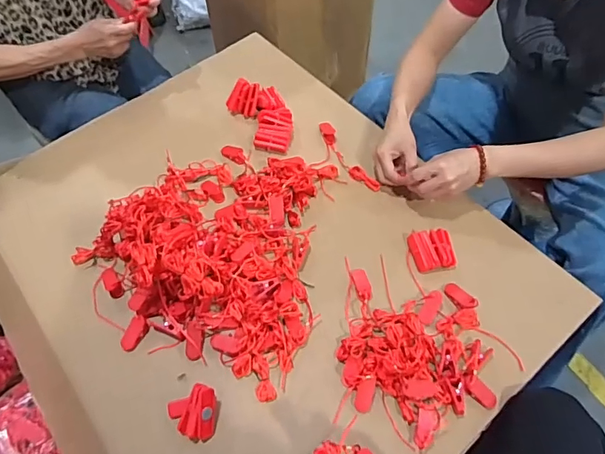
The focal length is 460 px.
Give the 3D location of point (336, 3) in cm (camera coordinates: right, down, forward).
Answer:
(8.1, -54.0, 112.2)

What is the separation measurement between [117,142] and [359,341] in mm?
562

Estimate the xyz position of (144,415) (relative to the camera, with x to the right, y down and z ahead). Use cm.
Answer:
(-20.1, 24.1, 59.4)

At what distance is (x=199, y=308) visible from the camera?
0.66 metres

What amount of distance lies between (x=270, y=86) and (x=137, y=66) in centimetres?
34.2

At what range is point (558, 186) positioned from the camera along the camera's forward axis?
2.894 ft

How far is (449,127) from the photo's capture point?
91.1 cm

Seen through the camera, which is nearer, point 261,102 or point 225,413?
point 225,413

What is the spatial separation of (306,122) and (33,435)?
668mm

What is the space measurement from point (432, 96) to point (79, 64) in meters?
0.73

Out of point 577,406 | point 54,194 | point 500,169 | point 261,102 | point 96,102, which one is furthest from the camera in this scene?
point 96,102

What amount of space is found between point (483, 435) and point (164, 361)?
1.412 feet

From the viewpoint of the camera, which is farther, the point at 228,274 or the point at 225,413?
the point at 228,274

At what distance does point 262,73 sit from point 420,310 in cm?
56.3

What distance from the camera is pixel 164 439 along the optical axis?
58.0 centimetres

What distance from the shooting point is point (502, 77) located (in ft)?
3.05

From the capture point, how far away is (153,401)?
0.60 meters

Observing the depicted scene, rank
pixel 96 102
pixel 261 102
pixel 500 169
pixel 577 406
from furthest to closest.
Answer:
1. pixel 96 102
2. pixel 261 102
3. pixel 500 169
4. pixel 577 406

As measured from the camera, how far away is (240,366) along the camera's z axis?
0.62 m

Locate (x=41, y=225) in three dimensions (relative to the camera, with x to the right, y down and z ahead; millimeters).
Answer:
(-418, -3, 743)

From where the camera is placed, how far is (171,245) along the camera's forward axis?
648 mm

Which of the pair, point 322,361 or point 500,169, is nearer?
point 322,361

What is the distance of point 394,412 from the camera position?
1.961 feet
